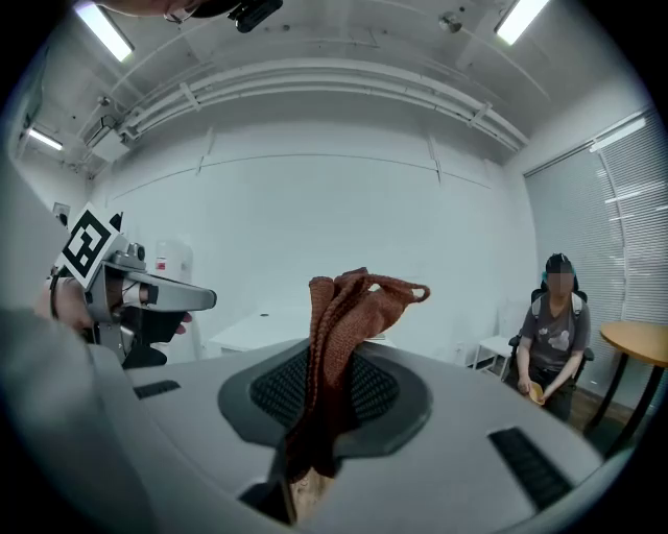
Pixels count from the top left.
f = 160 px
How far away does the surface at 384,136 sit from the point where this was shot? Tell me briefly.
The range from the camera to the surface at 384,136 is 53 in.

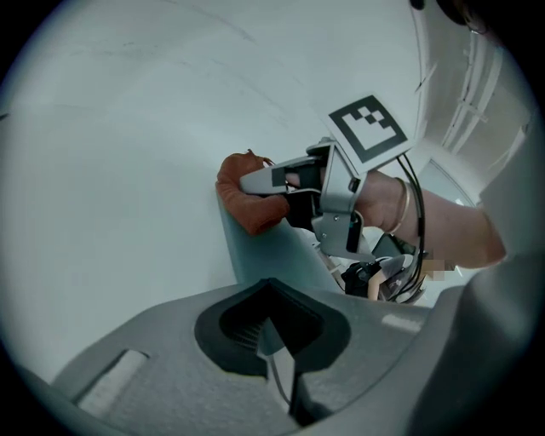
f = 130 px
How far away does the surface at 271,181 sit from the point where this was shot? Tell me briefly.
The range from the camera to the surface at 271,181 is 5 in.

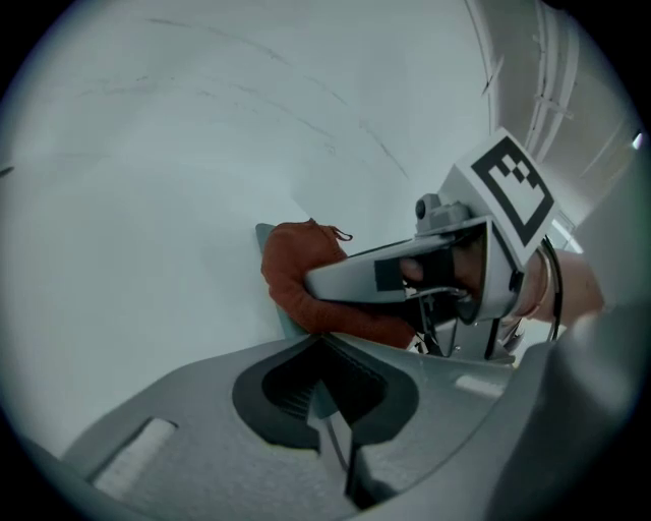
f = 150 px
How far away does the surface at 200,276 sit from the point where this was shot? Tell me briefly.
The range from the camera to the surface at 200,276 is 5 in.

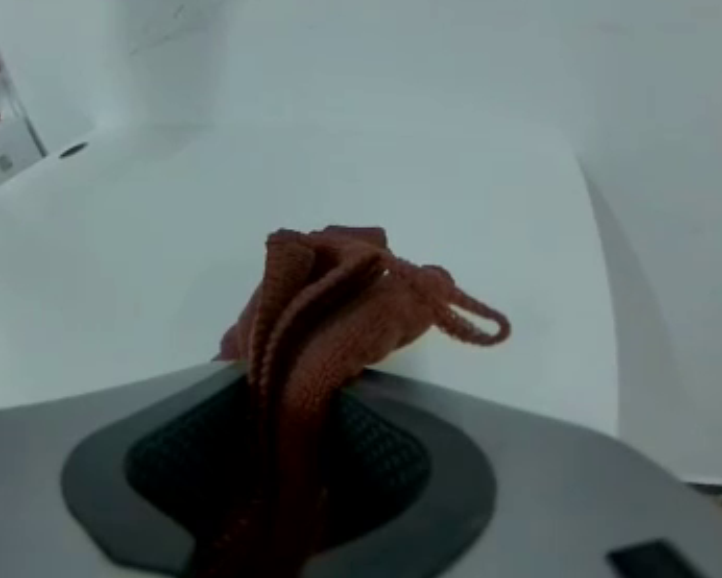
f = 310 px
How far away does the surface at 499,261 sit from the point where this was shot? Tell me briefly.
The range from the camera to the surface at 499,261 is 7 in.

